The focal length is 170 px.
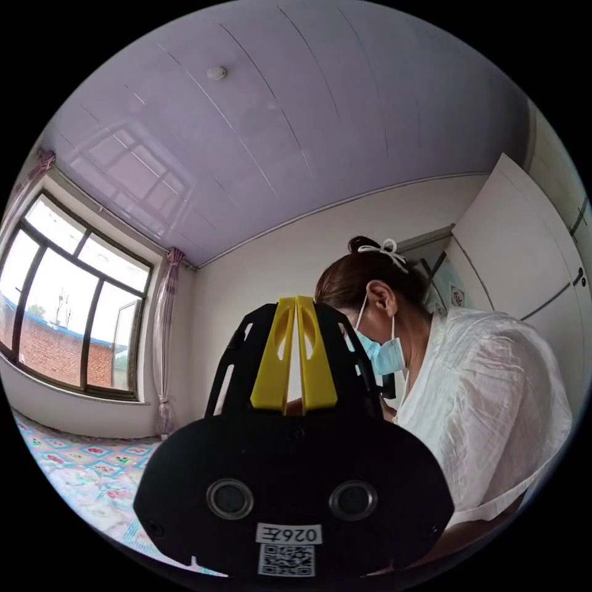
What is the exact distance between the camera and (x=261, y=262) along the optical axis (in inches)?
85.24

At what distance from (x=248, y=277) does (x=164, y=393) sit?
178.3 centimetres

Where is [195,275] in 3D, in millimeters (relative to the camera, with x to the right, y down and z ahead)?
(-1709, -409, 2533)

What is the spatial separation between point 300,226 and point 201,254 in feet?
5.202

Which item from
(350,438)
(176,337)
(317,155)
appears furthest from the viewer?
(176,337)

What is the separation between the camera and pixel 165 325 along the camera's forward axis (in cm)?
178.3

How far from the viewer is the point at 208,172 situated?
1.344 meters

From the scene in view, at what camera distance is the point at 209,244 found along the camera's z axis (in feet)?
7.454

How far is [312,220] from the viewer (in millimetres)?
2132

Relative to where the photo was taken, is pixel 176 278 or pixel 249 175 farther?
pixel 176 278

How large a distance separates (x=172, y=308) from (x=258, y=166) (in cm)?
198.5

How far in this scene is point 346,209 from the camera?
201.0 cm

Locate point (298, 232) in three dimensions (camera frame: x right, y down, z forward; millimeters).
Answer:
(-16, -873, 2135)

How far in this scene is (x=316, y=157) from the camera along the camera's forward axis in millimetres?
1427

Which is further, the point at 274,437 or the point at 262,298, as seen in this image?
the point at 262,298

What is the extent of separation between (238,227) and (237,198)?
18.29 inches

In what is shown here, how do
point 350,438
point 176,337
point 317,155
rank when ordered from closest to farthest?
point 350,438
point 317,155
point 176,337

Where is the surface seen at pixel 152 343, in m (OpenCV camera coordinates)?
(-1.850, 0.535, 1.689)

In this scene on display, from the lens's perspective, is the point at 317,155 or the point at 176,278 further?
the point at 176,278

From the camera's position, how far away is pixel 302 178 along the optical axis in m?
1.654

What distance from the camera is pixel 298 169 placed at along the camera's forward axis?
1546mm

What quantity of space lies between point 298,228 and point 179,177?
1554 mm

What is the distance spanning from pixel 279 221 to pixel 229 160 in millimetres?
1034
